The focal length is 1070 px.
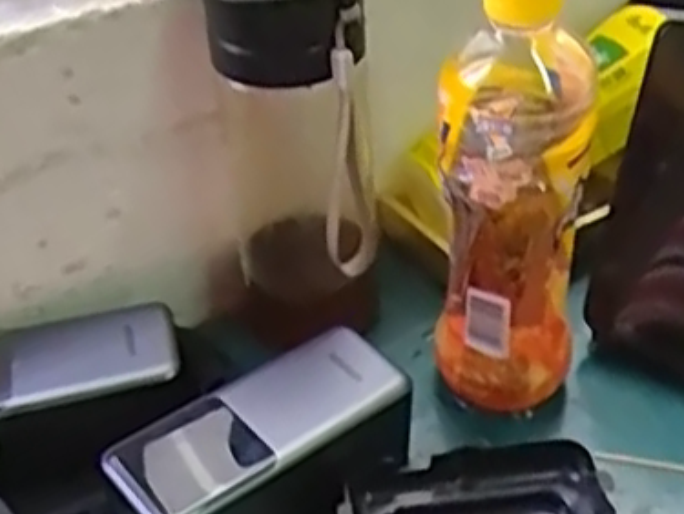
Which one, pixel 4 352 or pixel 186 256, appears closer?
pixel 4 352

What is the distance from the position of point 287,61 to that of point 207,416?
0.16 metres

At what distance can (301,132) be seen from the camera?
20.67 inches

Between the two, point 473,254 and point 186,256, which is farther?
point 186,256

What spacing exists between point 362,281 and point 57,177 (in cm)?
15.8

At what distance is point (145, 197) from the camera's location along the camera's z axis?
20.55 inches

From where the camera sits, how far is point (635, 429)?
51.9 centimetres

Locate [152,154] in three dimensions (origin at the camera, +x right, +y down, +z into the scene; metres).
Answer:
(-0.089, -0.048, 0.504)

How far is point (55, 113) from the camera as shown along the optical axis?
46.5cm

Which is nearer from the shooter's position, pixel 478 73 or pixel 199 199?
pixel 478 73

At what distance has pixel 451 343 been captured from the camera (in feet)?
1.65

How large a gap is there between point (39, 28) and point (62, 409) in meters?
0.17

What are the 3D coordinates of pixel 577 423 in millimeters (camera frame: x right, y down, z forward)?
(115, 81, 525)

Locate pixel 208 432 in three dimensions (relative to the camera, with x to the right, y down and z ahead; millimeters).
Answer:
(-58, 77, 477)

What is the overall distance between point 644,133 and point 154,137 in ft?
0.79

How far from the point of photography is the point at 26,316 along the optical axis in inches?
21.41

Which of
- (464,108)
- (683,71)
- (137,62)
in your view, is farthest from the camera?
(683,71)

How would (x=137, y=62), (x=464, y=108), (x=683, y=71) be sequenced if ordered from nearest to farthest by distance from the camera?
(x=464, y=108) → (x=137, y=62) → (x=683, y=71)

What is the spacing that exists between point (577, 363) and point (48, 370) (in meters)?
0.26

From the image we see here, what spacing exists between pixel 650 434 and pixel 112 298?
27.5 cm

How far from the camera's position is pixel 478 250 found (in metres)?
0.47

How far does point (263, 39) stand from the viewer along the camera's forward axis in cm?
43.4

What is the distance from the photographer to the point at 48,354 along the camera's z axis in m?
0.50
